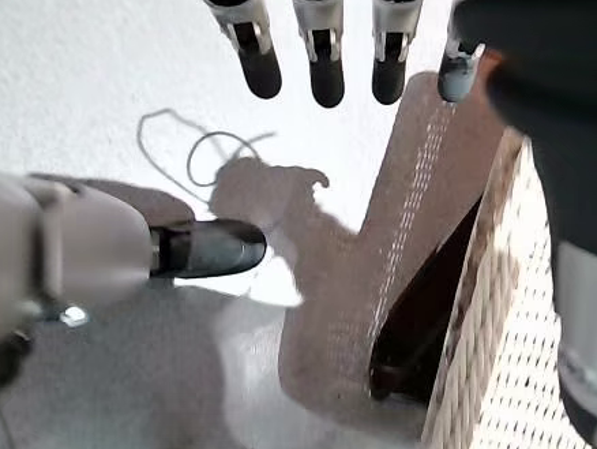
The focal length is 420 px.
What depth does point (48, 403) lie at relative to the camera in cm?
51.6

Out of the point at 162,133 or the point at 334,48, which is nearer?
the point at 334,48

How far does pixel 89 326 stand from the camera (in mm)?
523

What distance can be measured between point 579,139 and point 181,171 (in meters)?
0.523

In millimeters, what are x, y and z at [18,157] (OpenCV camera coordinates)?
(-319, -77, 521)

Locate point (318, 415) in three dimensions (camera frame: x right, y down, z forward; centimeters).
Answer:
(2.6, 24.2, 54.7)

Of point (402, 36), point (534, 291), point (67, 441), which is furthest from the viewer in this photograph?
point (67, 441)

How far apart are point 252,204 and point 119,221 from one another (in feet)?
0.766

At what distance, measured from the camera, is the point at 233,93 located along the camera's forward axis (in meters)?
0.556

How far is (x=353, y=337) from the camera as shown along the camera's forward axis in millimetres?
560

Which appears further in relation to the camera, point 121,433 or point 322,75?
point 121,433

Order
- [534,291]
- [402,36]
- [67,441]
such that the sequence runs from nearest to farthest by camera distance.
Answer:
1. [402,36]
2. [534,291]
3. [67,441]

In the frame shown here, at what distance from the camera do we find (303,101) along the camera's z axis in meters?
0.568

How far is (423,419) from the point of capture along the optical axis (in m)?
0.567

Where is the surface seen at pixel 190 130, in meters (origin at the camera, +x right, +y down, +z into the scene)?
(-0.134, -0.118, 0.547)

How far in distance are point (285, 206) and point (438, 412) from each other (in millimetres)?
392

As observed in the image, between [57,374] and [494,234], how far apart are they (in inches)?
20.26

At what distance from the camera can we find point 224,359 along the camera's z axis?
538 millimetres

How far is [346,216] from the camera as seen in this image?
56.9 cm

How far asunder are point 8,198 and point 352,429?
47.5 cm

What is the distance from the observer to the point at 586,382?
0.081 meters

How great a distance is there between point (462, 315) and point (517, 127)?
0.143m

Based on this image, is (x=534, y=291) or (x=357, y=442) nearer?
(x=534, y=291)
